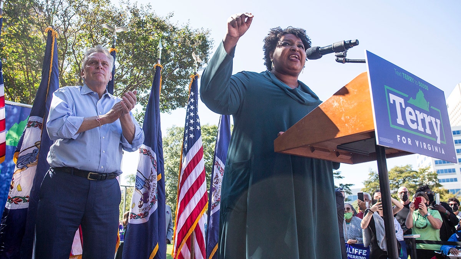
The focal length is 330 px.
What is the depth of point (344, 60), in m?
2.066
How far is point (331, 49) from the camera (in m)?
2.098
